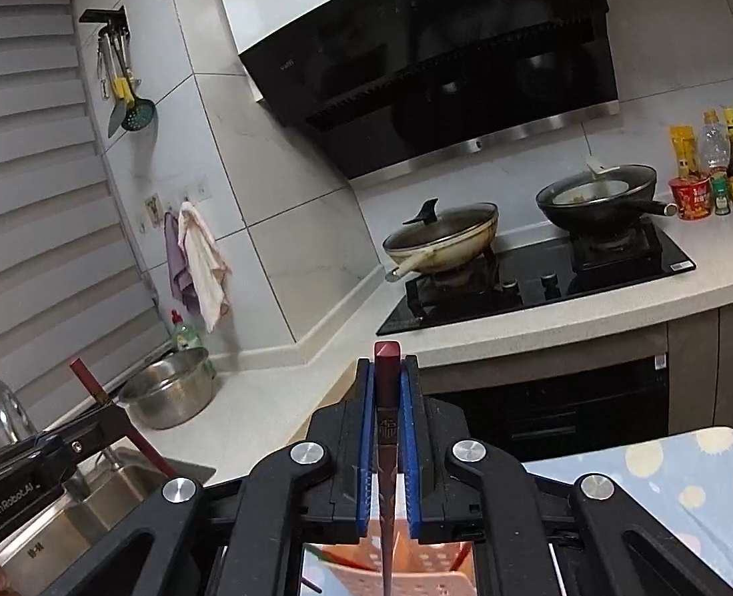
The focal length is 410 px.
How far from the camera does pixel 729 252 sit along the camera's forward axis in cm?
62.4

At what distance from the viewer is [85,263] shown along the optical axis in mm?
950

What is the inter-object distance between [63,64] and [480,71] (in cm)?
126.1

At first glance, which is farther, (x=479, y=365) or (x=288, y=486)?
(x=479, y=365)

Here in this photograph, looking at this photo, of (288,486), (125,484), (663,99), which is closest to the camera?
(288,486)

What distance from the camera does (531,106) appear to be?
0.977 meters

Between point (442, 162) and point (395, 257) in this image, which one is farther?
point (442, 162)

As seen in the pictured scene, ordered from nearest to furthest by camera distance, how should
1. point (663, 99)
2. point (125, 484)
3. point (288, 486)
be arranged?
point (288, 486)
point (125, 484)
point (663, 99)

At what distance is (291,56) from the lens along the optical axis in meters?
0.882

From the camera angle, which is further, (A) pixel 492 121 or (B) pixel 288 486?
(A) pixel 492 121

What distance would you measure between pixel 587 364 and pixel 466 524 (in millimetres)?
783

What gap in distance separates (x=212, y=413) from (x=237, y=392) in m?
0.086

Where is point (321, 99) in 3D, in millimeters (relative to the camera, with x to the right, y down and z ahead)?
(-121, -505, 969)

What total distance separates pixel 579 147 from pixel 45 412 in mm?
1632

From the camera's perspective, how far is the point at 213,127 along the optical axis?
84.6 centimetres

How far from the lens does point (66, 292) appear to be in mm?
888

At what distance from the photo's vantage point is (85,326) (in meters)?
0.927

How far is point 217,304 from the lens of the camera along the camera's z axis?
37.68 inches

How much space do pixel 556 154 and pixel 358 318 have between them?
0.761m

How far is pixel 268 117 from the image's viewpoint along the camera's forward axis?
3.381 ft

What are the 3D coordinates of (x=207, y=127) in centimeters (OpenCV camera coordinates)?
(-36.8, -38.2, 83.9)

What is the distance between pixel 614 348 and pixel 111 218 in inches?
52.07

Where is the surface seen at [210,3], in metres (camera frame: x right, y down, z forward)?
(-0.438, -0.782, 0.850)
